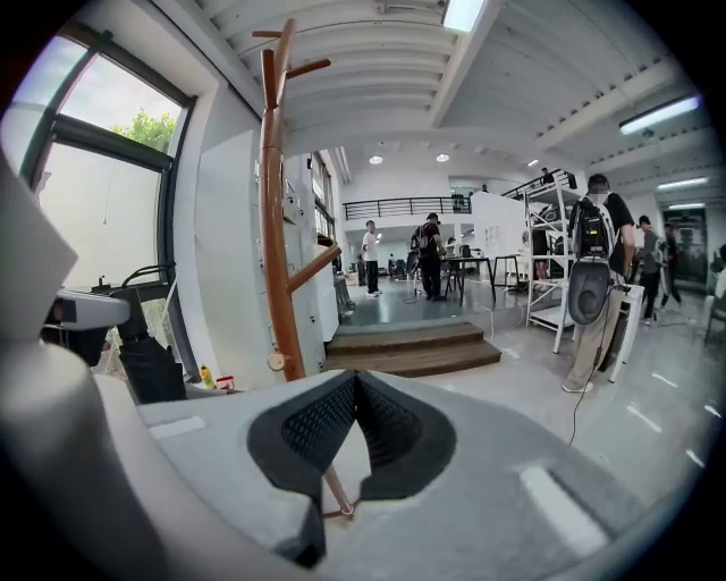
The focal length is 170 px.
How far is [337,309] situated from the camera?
221.3 cm

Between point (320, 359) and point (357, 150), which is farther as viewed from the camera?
point (357, 150)

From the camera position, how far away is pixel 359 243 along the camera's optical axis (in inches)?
223.11

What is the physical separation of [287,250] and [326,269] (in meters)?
0.806

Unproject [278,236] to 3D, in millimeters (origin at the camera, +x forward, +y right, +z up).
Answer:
(207, -106, 66)

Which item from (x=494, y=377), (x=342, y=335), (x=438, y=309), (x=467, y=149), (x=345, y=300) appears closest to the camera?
(x=494, y=377)

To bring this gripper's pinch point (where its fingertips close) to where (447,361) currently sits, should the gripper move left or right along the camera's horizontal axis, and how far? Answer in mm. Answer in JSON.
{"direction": "right", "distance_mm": 838}

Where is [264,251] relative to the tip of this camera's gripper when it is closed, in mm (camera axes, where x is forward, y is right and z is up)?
(98, -116, 100)

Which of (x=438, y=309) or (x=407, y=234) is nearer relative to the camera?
(x=438, y=309)

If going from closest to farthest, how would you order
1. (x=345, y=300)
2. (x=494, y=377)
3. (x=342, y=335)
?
(x=494, y=377) < (x=342, y=335) < (x=345, y=300)

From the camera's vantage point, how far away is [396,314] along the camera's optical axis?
2352 millimetres

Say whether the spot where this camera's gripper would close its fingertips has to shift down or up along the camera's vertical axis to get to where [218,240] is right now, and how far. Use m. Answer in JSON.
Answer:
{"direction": "up", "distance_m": 0.294}

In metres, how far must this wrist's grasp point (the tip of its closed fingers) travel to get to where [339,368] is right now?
1.604

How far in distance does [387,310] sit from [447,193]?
17.573 ft

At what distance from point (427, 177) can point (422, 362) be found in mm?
6256

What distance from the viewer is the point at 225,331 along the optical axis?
0.778 metres

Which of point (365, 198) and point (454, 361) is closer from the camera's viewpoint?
point (454, 361)

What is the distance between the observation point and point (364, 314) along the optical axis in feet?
8.168

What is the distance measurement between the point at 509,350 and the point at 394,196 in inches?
218.00

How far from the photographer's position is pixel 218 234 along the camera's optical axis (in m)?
0.710

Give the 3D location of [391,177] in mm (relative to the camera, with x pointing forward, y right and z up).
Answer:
(5356, 1145, 3848)

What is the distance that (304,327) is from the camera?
1261mm

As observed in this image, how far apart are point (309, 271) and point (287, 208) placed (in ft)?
3.442

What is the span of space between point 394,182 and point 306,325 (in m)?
5.910

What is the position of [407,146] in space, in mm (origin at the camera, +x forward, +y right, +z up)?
(5035, 1750, 5062)

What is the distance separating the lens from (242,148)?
63.7 cm

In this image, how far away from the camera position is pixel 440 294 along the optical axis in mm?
3168
